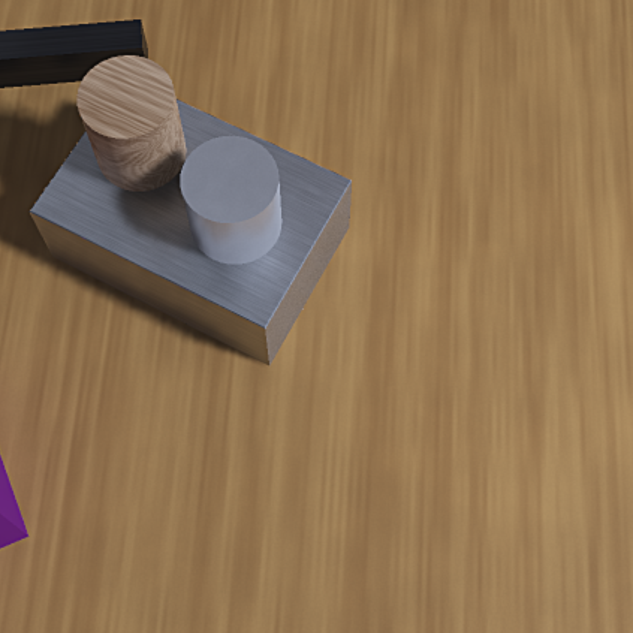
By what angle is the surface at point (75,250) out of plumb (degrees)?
0
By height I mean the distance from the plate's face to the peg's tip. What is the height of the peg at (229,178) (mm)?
40
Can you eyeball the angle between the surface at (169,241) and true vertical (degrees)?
90
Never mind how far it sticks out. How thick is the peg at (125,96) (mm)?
40
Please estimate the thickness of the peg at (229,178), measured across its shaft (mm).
40
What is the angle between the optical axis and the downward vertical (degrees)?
22
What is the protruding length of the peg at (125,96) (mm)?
46
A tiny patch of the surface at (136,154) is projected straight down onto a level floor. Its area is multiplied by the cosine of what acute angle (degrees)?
90
